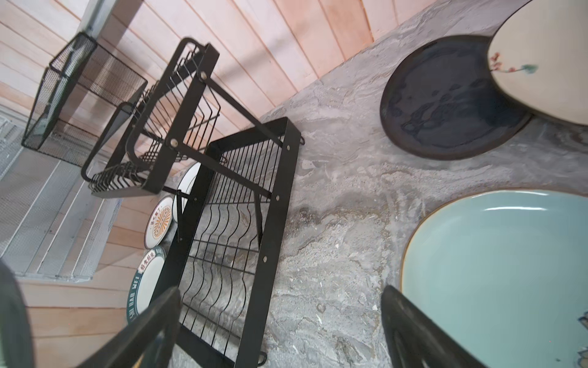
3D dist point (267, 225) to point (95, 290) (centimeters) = 70.5
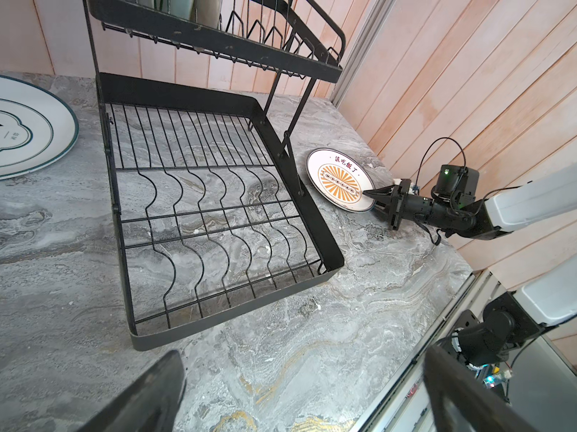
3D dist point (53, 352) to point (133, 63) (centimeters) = 51.9
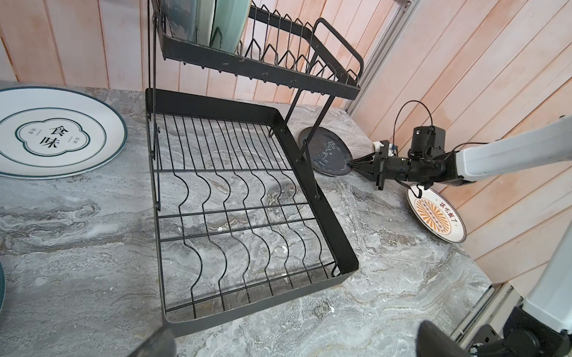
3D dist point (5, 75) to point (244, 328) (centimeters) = 59.7
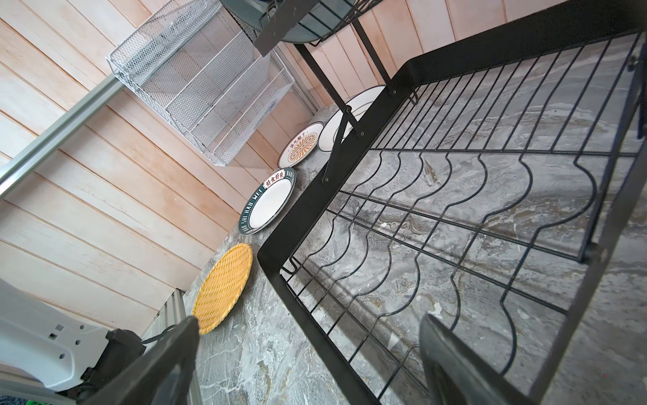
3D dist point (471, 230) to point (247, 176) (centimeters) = 66.3
